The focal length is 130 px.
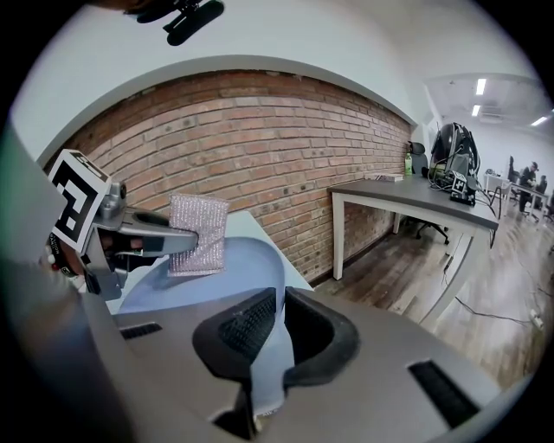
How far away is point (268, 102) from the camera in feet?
1.70

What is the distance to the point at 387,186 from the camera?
0.61 m

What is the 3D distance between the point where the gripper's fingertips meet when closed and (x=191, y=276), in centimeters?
14.4

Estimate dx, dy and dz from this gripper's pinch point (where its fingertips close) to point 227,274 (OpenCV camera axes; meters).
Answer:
(-0.072, 0.026, 0.070)

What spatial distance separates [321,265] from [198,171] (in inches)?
39.06

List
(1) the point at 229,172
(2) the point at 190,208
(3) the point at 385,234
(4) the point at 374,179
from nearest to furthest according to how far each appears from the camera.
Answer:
(2) the point at 190,208 < (1) the point at 229,172 < (4) the point at 374,179 < (3) the point at 385,234

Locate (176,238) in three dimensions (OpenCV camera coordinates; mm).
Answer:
(-132, 21, 138)

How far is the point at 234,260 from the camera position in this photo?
0.611 feet

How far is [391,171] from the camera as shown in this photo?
1.10 m

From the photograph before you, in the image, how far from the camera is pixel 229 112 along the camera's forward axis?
0.47m

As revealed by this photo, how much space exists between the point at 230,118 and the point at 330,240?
37.95 inches

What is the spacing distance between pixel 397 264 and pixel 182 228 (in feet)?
5.10

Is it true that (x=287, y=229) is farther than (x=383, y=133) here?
No

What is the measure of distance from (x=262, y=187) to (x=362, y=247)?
1149 mm

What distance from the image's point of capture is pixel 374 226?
1.18 meters

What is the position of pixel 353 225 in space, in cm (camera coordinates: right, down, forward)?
(61.2, 3.1, 100.7)

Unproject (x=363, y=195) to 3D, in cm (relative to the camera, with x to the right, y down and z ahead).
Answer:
(42.1, -13.6, 59.2)

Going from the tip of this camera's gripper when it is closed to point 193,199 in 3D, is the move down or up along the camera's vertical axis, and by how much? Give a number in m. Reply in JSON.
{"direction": "up", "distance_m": 0.084}

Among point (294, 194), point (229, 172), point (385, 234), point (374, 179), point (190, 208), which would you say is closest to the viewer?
point (190, 208)

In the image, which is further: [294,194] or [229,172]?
[294,194]

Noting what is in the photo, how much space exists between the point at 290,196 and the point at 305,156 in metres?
0.25

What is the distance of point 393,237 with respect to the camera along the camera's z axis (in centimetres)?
132.8

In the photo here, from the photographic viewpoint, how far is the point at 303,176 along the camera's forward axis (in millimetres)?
699

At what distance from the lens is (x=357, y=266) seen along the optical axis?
1.09 metres

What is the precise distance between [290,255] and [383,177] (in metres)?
0.86

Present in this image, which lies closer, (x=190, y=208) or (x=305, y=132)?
(x=190, y=208)

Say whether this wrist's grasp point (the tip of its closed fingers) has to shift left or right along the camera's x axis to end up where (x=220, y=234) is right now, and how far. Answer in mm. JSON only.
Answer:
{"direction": "left", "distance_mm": 86}
